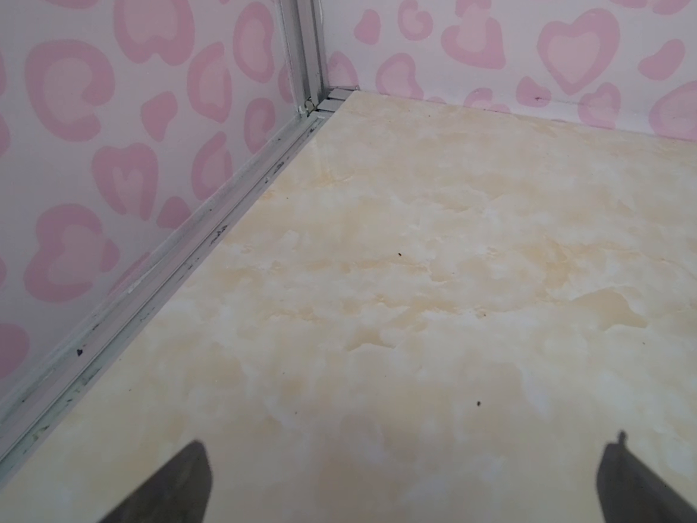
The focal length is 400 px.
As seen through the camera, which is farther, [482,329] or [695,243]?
[695,243]

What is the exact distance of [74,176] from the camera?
29.1cm

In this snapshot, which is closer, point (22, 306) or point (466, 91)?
point (22, 306)

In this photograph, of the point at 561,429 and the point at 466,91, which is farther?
the point at 466,91

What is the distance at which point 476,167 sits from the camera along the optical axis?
0.333m

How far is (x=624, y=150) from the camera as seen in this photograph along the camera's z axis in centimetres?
33.0

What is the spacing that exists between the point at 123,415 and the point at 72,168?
0.163 meters

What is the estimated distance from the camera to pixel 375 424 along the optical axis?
0.658ft

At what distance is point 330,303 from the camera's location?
0.252 m

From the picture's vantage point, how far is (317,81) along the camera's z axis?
478mm

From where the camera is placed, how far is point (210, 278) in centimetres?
27.6

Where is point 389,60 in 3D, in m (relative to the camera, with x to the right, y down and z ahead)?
(0.049, -0.217, 0.446)

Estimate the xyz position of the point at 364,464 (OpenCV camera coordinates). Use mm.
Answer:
(9, 86, 189)

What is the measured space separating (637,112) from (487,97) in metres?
0.154

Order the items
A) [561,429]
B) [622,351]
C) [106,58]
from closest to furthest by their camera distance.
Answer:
[561,429] → [622,351] → [106,58]

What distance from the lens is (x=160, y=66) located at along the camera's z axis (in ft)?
1.072

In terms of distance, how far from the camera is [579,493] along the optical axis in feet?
0.552

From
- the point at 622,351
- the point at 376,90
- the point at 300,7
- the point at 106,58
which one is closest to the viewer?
the point at 622,351

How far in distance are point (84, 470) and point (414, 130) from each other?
329 mm

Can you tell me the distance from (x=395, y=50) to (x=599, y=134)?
0.769ft

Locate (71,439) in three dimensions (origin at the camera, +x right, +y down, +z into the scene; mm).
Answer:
(-130, 78, 215)

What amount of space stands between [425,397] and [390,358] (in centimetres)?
2.8

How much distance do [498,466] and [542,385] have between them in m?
0.048
